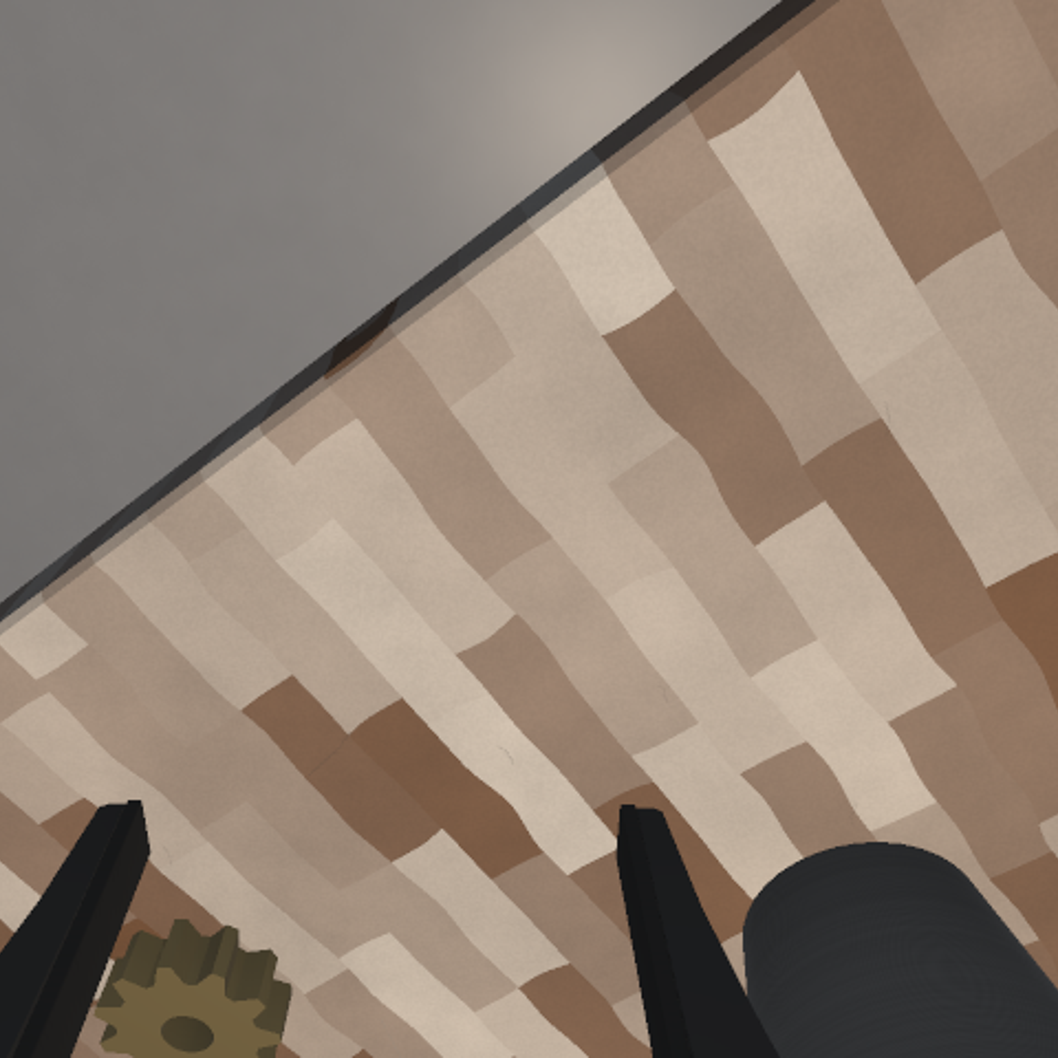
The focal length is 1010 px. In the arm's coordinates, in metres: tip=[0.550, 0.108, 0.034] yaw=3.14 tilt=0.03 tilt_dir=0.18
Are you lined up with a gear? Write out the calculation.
Gear: at (197, 990)
Spot straight below the gripper: (428, 511)
Error right in the image ≈ -0.057 m
Error up in the image ≈ -0.121 m
Image right, in the arm's axes = (cos(yaw), sin(yaw)) = (cos(3.14), sin(3.14)) = (-1.000, 0.002)
Image up, in the arm's axes = (-sin(yaw), cos(yaw)) = (-0.002, -1.000)
Move = error right × image right + error up × image up = -0.057 × (-1.000, 0.002) + (-0.121) × (-0.002, -1.000) = (0.057, 0.121) m
New position = tip + move = (0.550, 0.108) + (0.057, 0.121) = (0.607, 0.229) m
Distance to move = √(0.057² + 0.121²) = 0.134 m
Lined up (within 0.02 m)? 0.134 ≥ 0.02, so no
